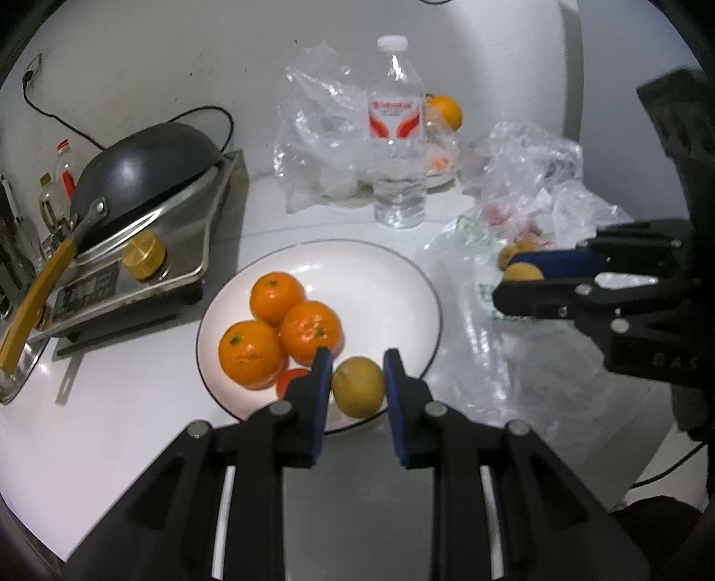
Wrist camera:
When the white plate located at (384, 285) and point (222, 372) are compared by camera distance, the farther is the white plate located at (384, 285).
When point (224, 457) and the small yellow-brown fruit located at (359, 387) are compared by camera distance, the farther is the small yellow-brown fruit located at (359, 387).
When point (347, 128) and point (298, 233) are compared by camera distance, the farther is point (298, 233).
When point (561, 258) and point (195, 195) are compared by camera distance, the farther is point (195, 195).
